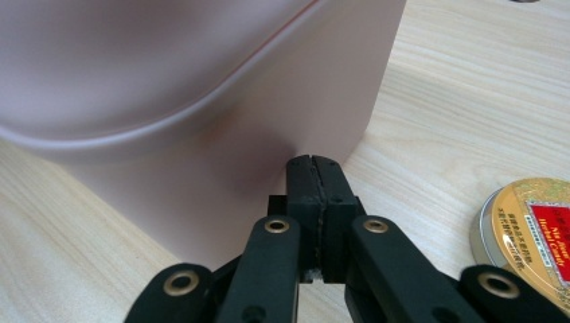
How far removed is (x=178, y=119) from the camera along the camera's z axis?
0.202 ft

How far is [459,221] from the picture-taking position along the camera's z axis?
16.6cm

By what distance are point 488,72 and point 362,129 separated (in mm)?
137

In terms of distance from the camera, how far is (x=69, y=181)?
191mm

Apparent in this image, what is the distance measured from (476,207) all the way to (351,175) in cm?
7.4

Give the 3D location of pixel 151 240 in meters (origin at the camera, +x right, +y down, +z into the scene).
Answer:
(-0.075, 0.044, 0.165)

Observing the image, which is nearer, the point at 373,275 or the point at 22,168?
the point at 373,275

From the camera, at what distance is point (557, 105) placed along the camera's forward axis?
215 millimetres

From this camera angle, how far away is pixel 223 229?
102 mm

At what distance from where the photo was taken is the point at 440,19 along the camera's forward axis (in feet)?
0.94

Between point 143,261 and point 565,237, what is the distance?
0.21 meters

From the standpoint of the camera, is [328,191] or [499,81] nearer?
[328,191]

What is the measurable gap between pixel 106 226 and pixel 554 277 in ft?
0.74

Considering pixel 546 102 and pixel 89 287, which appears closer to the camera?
pixel 89 287

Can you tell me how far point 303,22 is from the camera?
71 millimetres

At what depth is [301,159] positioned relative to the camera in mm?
112

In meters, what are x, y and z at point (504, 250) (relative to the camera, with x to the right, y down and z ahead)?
(0.101, 0.041, 0.132)

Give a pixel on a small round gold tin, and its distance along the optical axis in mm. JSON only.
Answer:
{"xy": [528, 224], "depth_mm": 139}
